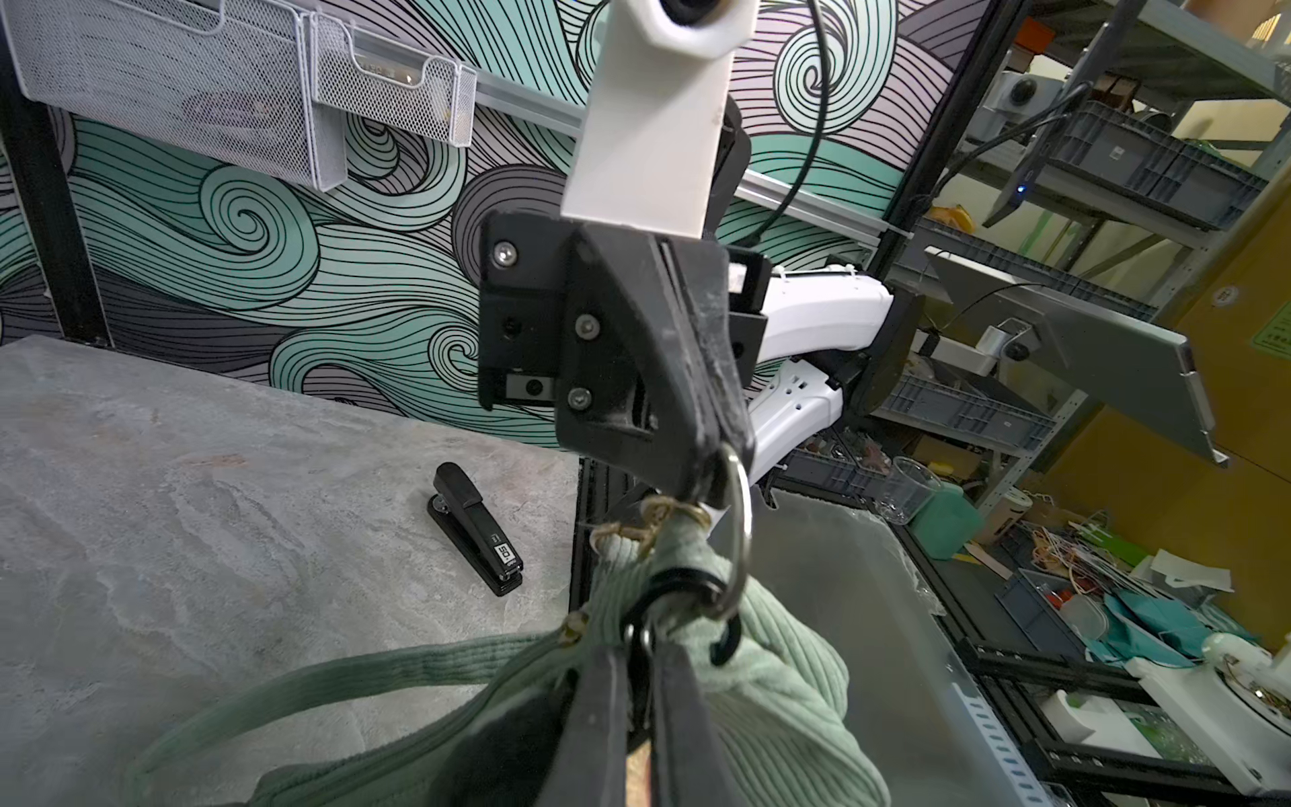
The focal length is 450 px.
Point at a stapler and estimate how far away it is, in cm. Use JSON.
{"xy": [475, 532], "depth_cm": 48.3}
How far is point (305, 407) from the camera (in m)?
0.608
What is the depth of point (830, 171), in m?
0.574
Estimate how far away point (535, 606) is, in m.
0.476
